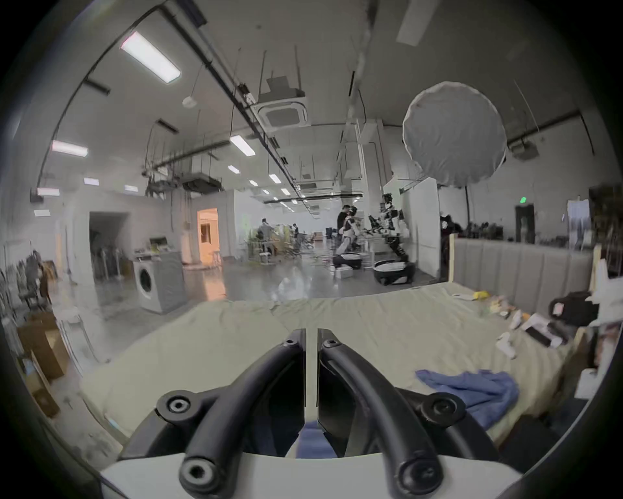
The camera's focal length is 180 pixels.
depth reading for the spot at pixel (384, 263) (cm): 302
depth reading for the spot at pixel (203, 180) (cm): 582
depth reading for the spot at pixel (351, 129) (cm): 605
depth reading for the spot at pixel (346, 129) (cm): 580
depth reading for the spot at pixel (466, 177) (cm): 105
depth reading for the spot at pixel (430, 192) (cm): 264
